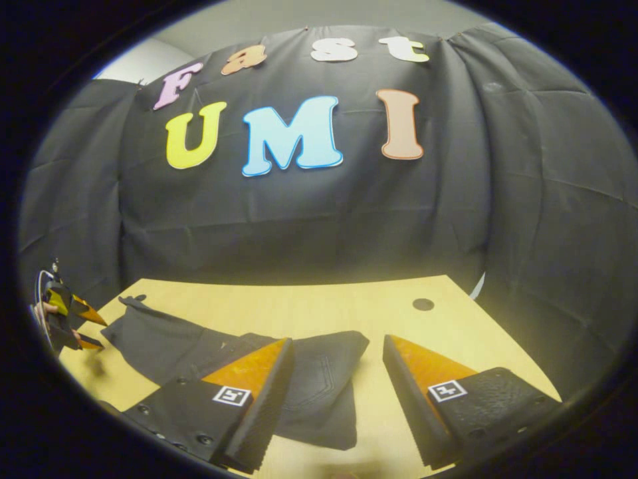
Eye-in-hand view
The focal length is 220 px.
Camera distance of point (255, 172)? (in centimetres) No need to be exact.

Around 74 cm.

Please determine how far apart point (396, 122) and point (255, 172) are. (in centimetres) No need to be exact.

Around 56 cm.

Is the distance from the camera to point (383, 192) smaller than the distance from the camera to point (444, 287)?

No.

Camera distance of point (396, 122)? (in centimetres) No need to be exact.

Around 63 cm.

